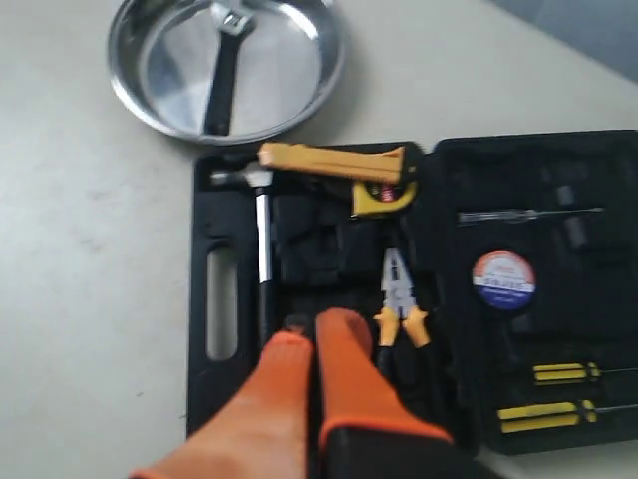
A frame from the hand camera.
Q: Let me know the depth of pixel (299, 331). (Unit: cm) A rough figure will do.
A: ~10 centimetres
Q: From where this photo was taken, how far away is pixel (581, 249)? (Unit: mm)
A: ~447 millimetres
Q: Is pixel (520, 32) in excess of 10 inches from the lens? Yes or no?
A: yes
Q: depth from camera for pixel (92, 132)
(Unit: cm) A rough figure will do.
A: ~49 centimetres
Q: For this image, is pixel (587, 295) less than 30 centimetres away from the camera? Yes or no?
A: no
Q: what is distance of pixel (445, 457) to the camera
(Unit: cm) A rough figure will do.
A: ~6 centimetres
